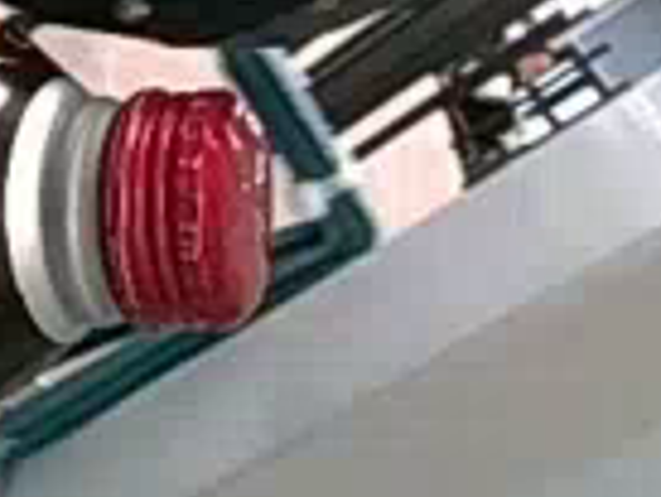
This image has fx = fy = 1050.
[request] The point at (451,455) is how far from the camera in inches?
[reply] roughly 8.8 in
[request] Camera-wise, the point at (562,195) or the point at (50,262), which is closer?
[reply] the point at (50,262)
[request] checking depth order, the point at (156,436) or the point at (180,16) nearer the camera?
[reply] the point at (180,16)
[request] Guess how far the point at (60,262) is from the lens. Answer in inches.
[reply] roughly 5.4 in
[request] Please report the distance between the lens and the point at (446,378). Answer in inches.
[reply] roughly 8.3 in
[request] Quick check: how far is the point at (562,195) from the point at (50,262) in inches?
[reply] roughly 4.5 in
